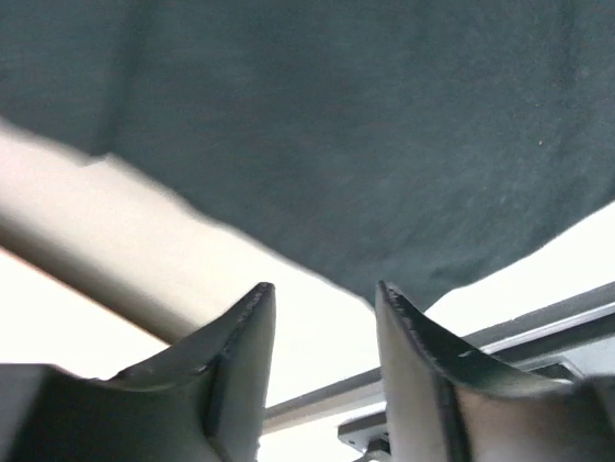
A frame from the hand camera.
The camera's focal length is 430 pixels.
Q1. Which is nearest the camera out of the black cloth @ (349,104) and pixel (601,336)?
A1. The black cloth @ (349,104).

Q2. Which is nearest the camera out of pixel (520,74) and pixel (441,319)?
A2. Pixel (520,74).

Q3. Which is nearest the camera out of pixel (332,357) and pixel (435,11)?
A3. Pixel (435,11).

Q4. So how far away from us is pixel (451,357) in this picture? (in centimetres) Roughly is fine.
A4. About 8 cm.

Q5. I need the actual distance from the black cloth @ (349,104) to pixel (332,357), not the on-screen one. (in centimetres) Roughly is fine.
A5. About 19 cm.

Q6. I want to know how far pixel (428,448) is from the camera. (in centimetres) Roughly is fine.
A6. About 7 cm.

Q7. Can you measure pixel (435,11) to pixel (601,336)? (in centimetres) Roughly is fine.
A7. About 20 cm.

